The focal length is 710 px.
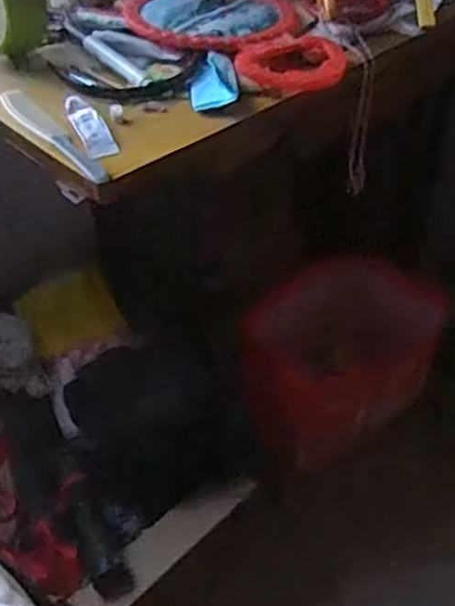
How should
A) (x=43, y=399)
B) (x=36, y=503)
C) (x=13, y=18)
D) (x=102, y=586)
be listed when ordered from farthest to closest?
1. (x=43, y=399)
2. (x=36, y=503)
3. (x=102, y=586)
4. (x=13, y=18)

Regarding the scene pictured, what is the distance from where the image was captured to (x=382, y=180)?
3.802 feet

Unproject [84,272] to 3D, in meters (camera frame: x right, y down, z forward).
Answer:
(-0.208, -0.044, 1.043)

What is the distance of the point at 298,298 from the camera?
1.11 m

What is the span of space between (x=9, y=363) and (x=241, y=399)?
0.34 m

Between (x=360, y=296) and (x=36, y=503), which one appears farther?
(x=360, y=296)

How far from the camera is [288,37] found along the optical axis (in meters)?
0.68

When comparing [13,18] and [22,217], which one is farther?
[22,217]

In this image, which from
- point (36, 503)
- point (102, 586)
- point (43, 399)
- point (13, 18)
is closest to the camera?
point (13, 18)

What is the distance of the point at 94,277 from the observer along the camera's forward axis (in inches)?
41.12

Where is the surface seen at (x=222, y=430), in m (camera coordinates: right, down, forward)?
(-0.007, 0.187, 1.047)

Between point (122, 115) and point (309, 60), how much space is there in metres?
0.19

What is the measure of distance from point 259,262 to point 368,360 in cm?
22.7

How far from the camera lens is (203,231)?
1090 millimetres

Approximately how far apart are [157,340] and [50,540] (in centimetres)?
31.6

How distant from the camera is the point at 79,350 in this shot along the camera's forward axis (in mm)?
1024

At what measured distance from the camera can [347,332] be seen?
110.8 cm

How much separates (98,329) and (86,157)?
53.4 centimetres

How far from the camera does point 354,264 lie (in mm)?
1133

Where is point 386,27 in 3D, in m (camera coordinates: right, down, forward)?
(0.166, -0.286, 0.745)

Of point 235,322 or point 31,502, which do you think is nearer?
point 31,502

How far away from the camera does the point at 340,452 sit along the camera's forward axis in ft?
3.47

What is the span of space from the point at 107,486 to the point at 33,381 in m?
0.20
